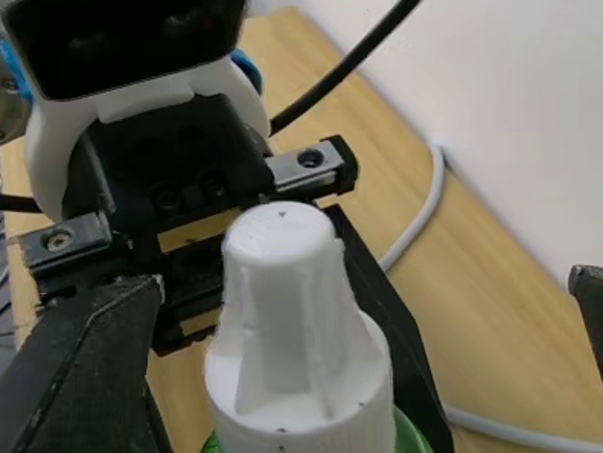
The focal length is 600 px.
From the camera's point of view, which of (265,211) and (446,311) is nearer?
(265,211)

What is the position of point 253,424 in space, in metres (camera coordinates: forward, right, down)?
(0.083, -0.007, 0.028)

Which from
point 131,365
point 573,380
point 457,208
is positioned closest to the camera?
point 131,365

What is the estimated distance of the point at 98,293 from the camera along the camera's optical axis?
89 mm

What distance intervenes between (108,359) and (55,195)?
82mm

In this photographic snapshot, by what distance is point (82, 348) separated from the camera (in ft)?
0.243

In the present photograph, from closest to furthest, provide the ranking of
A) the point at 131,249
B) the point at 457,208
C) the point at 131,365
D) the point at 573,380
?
the point at 131,365 → the point at 131,249 → the point at 573,380 → the point at 457,208

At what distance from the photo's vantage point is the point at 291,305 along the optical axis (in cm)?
8.2

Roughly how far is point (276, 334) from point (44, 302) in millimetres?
70

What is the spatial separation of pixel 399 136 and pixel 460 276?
0.498ft

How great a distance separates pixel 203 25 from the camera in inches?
4.26

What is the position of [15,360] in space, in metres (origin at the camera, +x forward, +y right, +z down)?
(0.072, -0.034, 0.016)

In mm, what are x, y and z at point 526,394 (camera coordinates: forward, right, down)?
(318, 122, 91)

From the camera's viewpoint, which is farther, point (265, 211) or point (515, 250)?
point (515, 250)

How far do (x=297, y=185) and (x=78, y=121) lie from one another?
5.2 cm

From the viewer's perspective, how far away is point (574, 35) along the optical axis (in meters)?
0.315

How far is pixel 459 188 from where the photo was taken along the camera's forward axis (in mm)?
438

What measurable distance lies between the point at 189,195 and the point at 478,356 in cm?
25.8

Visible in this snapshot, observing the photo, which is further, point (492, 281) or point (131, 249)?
point (492, 281)

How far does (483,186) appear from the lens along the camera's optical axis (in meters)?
0.446

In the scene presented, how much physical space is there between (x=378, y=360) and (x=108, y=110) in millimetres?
81

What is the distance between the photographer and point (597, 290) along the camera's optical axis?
3.71 inches

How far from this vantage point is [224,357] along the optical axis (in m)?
0.090
